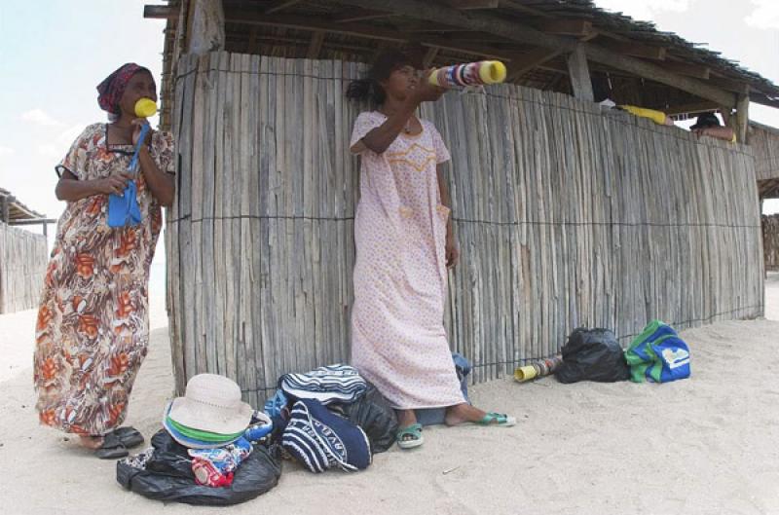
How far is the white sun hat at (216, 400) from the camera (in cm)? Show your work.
Edges: (169, 410), (254, 410)
Real span ≈ 33.6 cm
Span in the image = 254 - 169 = 85 px
Focal length ≈ 630 px
Depth = focal length × real span / span in the image = 630 × 33.6 / 85 = 249.0 cm
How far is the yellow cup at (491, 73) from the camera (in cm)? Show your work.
Edges: (479, 72), (507, 72)
Real span ≈ 9.9 cm
Span in the image = 507 - 479 = 28 px
Depth = focal length × real span / span in the image = 630 × 9.9 / 28 = 222.8 cm
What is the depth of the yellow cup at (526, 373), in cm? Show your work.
Edges: (513, 377), (538, 369)
Real span ≈ 15.5 cm
Span in the image = √((538 - 513)² + (377 - 369)²) = 26 px
Depth = focal length × real span / span in the image = 630 × 15.5 / 26 = 375.6 cm
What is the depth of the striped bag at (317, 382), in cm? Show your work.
Edges: (280, 389), (365, 380)
Real span ≈ 38.2 cm
Span in the image = √((365 - 280)² + (389 - 380)²) = 85 px
Depth = focal length × real span / span in the image = 630 × 38.2 / 85 = 283.1 cm
